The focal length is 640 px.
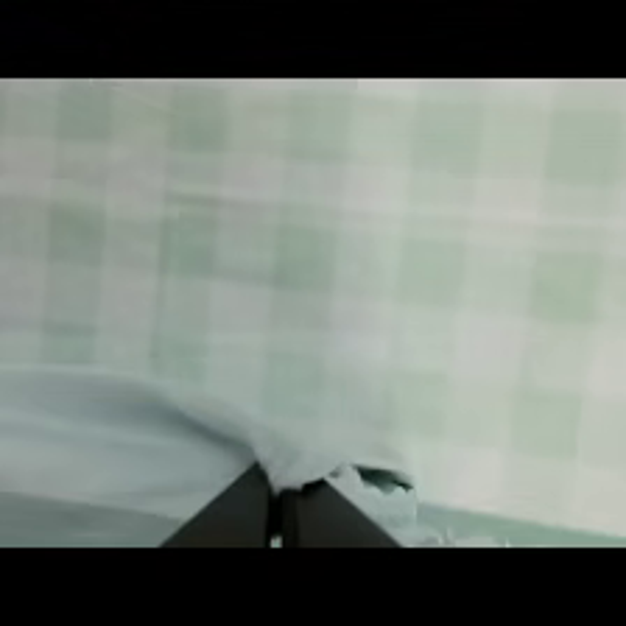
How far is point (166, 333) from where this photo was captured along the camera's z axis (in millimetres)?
448

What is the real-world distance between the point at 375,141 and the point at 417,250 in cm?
7.6

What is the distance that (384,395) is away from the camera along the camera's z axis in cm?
42.6

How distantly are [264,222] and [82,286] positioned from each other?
13.8 cm

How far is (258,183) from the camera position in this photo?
43.1cm

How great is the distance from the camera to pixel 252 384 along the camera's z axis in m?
0.441

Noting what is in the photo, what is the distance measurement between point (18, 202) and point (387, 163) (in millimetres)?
261

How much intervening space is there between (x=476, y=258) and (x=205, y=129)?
0.656 feet

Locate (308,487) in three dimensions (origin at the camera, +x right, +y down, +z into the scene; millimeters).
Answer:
(10, 36, 167)

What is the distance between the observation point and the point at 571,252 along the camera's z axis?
0.403m

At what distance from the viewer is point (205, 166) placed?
0.436 m

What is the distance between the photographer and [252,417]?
1.452 ft

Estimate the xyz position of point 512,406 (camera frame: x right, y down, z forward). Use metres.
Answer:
(0.156, 0.038, 0.414)

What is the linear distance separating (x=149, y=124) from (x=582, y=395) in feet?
1.107

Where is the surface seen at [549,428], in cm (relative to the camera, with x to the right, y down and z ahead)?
(17.8, 5.2, 41.1)

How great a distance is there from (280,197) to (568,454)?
25.0 centimetres

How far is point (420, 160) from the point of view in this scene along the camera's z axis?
1.359ft

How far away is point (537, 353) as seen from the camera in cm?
41.0
